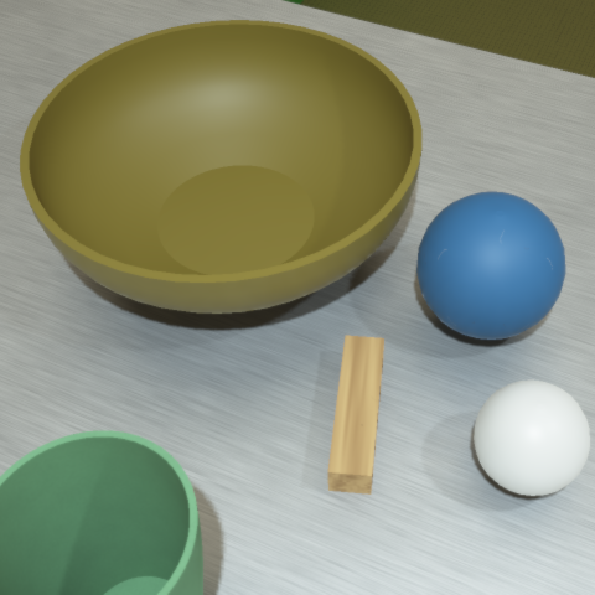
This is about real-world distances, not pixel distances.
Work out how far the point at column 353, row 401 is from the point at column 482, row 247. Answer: Approximately 3.1 inches.
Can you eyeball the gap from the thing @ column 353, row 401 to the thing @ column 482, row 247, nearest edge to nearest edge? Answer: Approximately 0.9 inches.
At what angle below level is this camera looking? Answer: Approximately 50°.
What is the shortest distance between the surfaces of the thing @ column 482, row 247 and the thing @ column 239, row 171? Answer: Approximately 0.5 inches.
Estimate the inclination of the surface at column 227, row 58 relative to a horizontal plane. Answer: Approximately 70°.
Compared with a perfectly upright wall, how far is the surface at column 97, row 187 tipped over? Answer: Approximately 53°.
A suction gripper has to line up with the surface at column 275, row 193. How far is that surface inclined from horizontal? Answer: Approximately 0°.
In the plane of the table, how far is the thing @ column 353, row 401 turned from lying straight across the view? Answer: Approximately 82°.
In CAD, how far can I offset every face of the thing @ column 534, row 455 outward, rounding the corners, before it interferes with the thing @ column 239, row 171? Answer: Approximately 3.0 inches.
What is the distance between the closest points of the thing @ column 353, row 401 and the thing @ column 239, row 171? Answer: Approximately 0.9 inches.
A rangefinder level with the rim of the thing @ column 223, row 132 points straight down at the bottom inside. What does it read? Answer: Approximately 2.1 inches.
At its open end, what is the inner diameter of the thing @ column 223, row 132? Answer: Approximately 6.6 inches.
